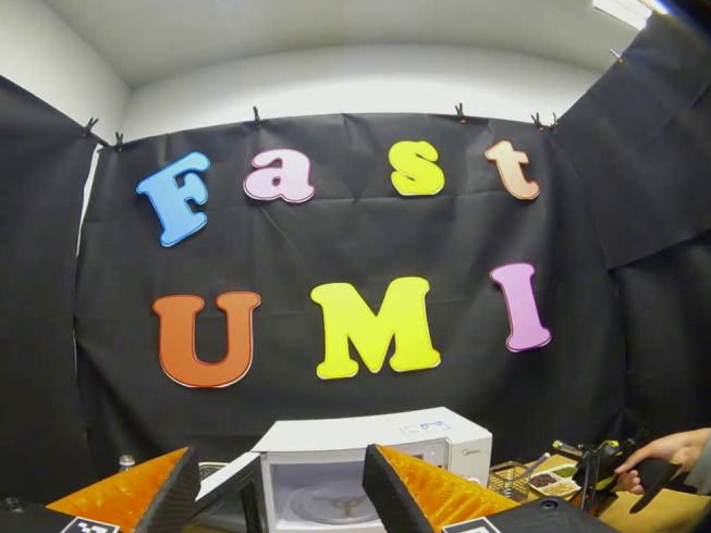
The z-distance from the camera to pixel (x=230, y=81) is 1679 mm.
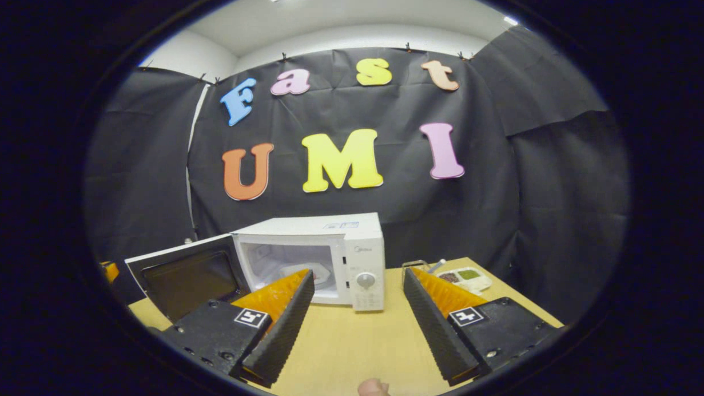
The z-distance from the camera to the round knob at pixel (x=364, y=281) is 377 mm.
